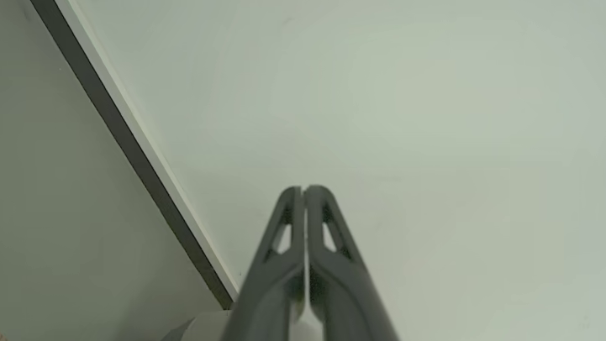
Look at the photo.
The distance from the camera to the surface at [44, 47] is 58.5 cm.
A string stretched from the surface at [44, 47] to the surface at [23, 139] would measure 14.7 cm.
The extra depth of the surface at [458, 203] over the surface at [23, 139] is 19.6 cm.
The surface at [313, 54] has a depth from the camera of 59.0 cm.
